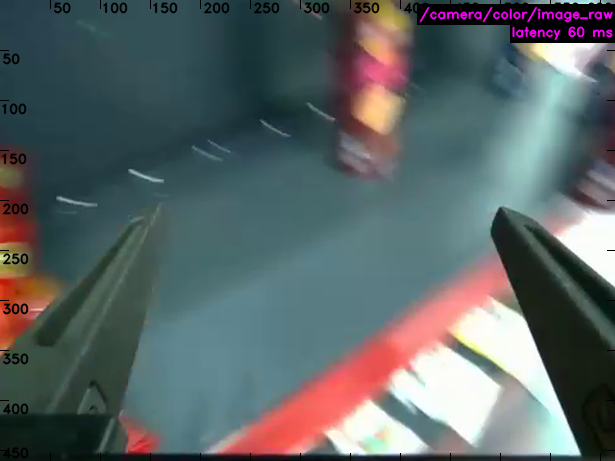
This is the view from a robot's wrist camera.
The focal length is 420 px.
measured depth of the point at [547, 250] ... 108 millimetres
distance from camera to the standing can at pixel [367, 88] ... 387 millimetres
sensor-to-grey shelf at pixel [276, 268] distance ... 366 millimetres
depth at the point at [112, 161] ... 388 millimetres
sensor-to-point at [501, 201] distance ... 430 millimetres
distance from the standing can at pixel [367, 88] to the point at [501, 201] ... 179 millimetres
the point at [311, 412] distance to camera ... 277 millimetres
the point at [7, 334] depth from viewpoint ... 234 millimetres
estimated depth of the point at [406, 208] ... 426 millimetres
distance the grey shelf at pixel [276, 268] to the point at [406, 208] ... 150 millimetres
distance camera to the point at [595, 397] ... 82 millimetres
